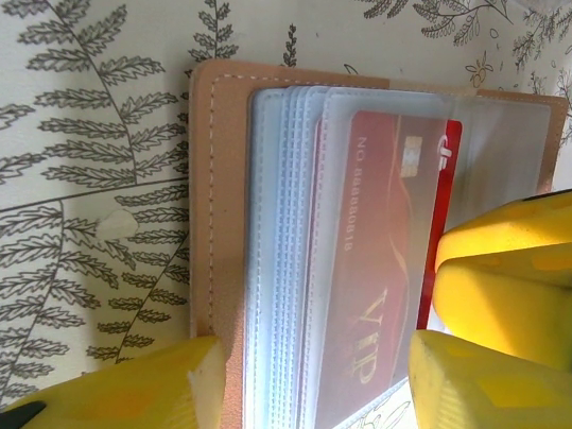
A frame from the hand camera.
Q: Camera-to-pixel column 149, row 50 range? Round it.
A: Approximately 8 cm
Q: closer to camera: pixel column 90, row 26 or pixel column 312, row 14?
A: Pixel column 90, row 26
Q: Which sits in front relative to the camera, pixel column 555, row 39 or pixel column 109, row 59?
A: Pixel column 109, row 59
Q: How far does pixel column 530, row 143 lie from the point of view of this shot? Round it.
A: Approximately 16 cm
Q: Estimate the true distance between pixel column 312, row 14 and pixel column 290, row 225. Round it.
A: Approximately 5 cm
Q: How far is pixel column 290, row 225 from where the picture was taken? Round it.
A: Approximately 9 cm
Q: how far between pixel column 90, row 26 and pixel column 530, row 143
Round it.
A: Approximately 16 cm
